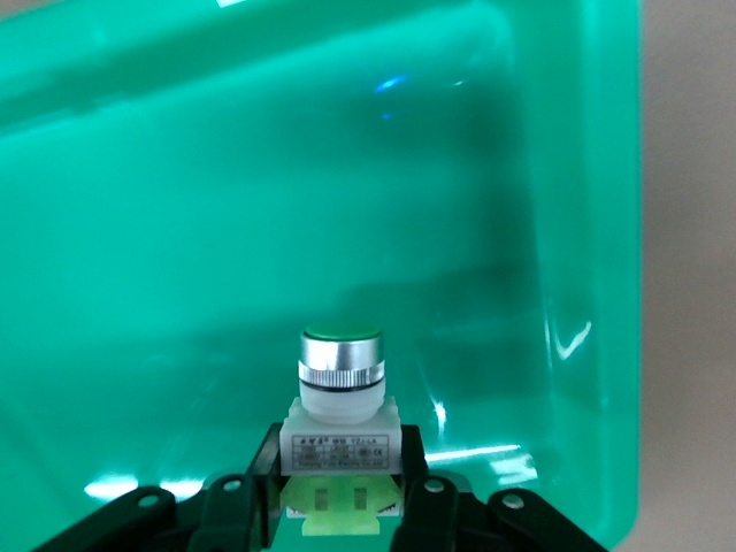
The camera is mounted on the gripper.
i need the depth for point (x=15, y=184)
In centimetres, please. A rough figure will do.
17 cm.

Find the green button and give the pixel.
(x=339, y=392)

